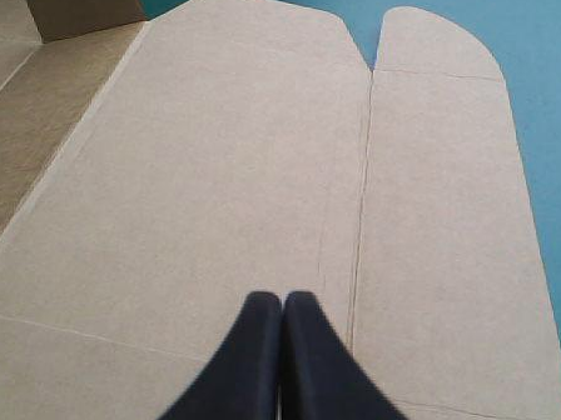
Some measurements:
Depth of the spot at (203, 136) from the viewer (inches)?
16.1 inches
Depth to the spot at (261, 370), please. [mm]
90 millimetres
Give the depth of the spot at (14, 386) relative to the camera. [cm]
27.9 centimetres
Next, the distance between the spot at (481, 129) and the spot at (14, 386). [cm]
32.6 centimetres
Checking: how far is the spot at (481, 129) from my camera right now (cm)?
42.9 centimetres
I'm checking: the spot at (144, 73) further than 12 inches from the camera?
yep
